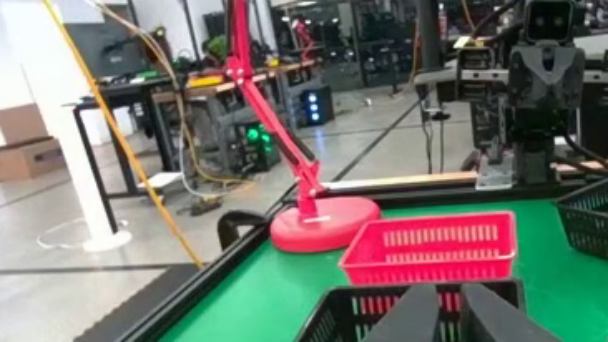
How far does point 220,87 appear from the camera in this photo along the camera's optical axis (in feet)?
13.696

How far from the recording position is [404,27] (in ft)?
15.878

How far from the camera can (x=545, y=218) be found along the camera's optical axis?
61.9 cm

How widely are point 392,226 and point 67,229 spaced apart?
3.999 metres

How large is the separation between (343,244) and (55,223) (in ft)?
13.584

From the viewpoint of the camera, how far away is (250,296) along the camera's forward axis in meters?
0.582

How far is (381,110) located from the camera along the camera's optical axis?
530.5 centimetres

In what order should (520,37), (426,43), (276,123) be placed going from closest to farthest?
(520,37) < (276,123) < (426,43)

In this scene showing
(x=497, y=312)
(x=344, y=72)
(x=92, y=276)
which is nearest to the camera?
(x=497, y=312)

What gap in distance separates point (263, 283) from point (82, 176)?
3343 millimetres

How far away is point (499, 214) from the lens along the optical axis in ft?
1.673

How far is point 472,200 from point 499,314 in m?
0.671

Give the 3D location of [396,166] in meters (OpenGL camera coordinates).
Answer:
(0.606, 0.027, -3.483)

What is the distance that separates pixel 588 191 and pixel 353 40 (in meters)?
4.635

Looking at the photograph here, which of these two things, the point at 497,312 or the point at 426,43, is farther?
the point at 426,43

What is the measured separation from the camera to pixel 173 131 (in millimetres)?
4769

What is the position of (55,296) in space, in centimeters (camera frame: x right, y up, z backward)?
(-126.1, -65.6, -296.5)

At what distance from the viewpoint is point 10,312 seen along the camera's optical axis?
286.5 cm

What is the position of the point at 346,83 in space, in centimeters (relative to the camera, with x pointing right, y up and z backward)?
(41.9, 81.7, -518.9)

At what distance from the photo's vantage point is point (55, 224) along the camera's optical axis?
4.289 m

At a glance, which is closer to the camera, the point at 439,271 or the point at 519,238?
the point at 439,271

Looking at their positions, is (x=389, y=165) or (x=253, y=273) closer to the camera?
(x=253, y=273)

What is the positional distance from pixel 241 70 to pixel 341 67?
4.483 meters
